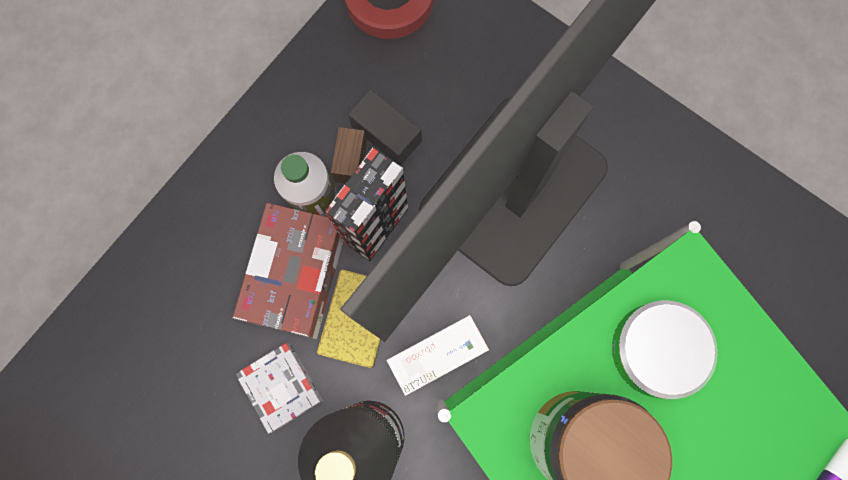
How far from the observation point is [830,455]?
0.61 m

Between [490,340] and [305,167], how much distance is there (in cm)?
31.7

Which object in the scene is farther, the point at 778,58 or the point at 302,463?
the point at 778,58

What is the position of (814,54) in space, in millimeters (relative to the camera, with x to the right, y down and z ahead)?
(1109, -527, 1940)

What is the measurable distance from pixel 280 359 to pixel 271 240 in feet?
0.48

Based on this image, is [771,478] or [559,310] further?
[559,310]

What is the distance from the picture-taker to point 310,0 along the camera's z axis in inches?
78.20

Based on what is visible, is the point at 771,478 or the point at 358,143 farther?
the point at 358,143

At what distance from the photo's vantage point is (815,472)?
60.4cm

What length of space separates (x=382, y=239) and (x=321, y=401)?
0.21m

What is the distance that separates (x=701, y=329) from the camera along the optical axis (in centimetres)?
59.5

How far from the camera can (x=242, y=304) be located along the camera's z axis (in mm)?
815

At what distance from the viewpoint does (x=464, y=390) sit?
84.7 cm

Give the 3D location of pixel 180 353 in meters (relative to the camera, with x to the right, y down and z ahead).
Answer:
(-0.309, 0.144, 0.867)

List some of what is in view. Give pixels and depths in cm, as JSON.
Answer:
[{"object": "box", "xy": [290, 271], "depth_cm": 82.3}]

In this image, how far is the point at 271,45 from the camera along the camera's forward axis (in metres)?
1.96

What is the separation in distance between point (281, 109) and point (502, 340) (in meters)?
0.43

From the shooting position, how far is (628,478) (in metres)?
0.48
